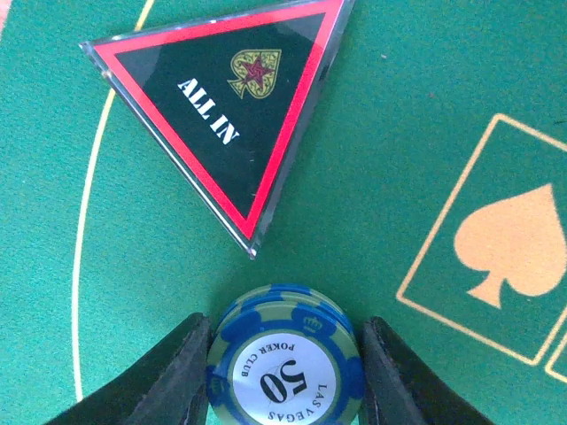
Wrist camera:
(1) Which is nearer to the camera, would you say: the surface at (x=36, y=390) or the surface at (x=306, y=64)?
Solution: The surface at (x=306, y=64)
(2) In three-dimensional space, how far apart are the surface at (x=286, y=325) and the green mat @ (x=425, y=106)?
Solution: Approximately 0.066 metres
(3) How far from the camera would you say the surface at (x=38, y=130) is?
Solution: Approximately 0.098 metres
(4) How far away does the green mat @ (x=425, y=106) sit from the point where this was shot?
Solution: Approximately 0.089 metres
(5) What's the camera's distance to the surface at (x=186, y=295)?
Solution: Approximately 0.100 metres
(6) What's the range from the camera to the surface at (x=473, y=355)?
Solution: Approximately 0.095 metres
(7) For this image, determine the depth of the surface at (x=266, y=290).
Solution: Approximately 0.094 metres
